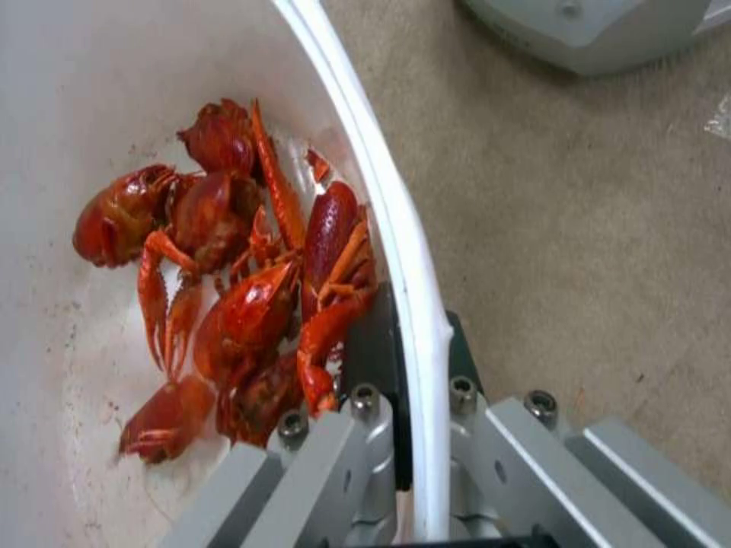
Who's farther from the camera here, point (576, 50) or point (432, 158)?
Point (432, 158)
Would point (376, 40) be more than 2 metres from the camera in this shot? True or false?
False
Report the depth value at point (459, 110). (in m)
0.687 metres
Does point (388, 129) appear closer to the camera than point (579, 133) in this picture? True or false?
False
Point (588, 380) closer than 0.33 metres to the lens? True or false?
False
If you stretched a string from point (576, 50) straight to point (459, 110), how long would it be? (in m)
0.202 metres
